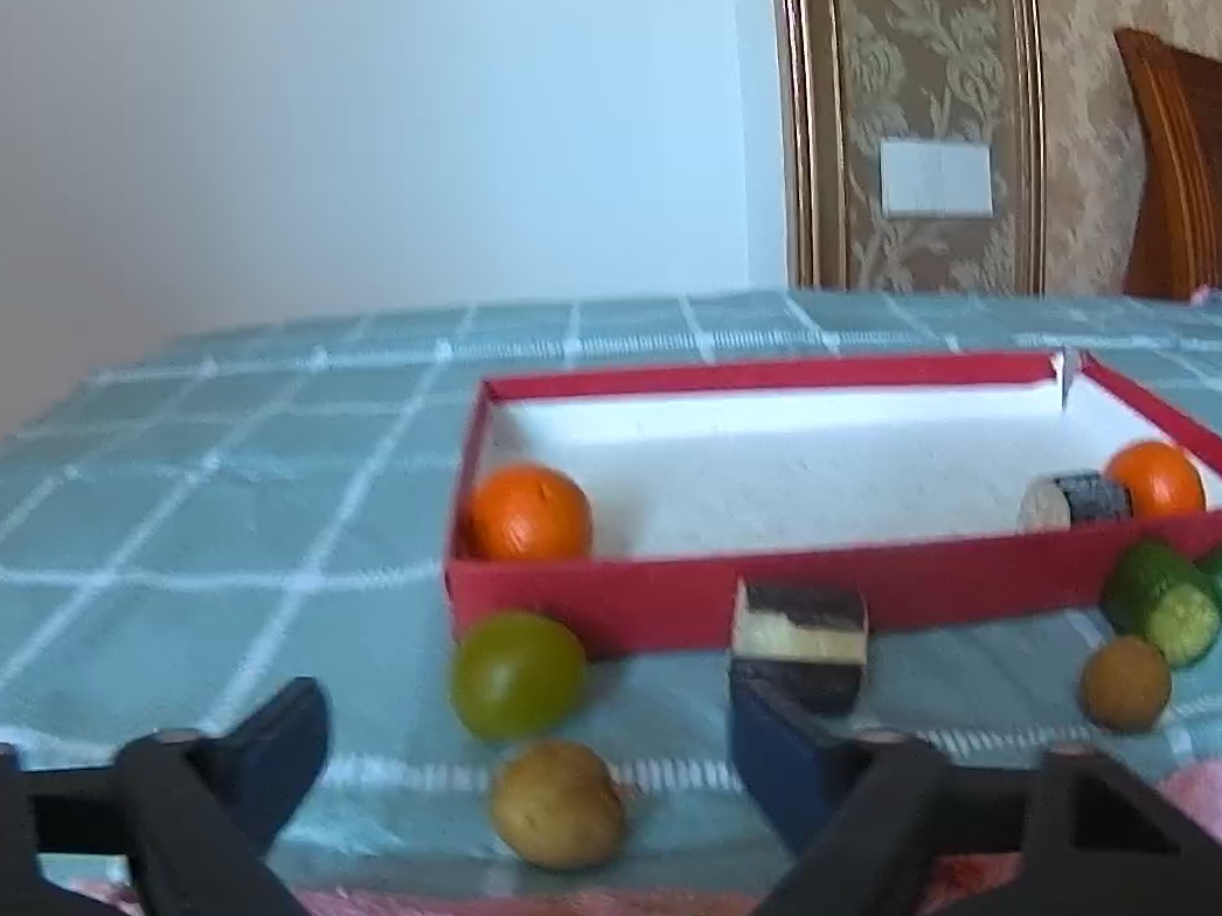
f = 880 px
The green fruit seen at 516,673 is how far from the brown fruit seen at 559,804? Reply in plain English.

roughly 0.04 m

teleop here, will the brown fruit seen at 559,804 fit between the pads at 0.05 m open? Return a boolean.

True

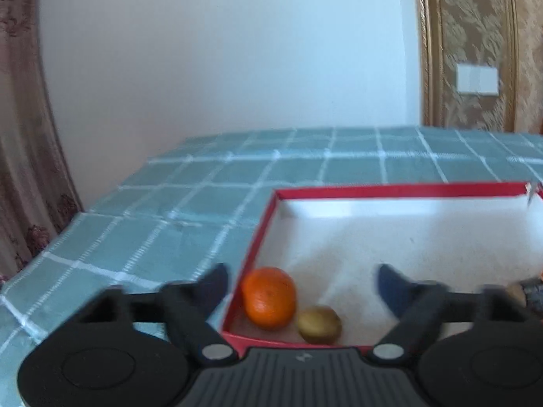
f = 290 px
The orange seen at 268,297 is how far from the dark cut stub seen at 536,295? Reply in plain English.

roughly 0.18 m

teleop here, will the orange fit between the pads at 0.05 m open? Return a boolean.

True

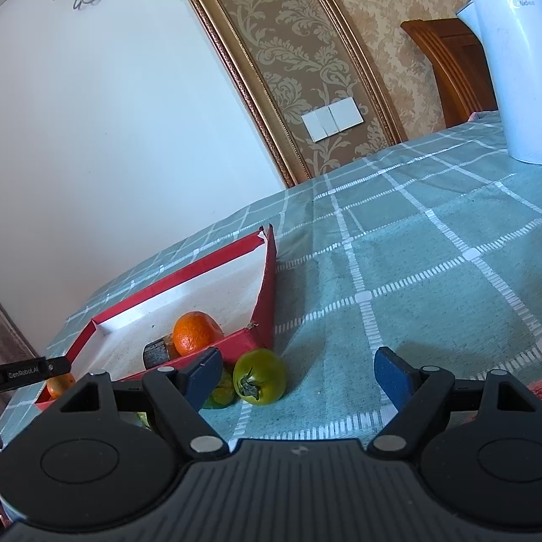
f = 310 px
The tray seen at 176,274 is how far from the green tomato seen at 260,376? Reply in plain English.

roughly 0.26 m

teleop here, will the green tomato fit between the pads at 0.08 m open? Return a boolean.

True

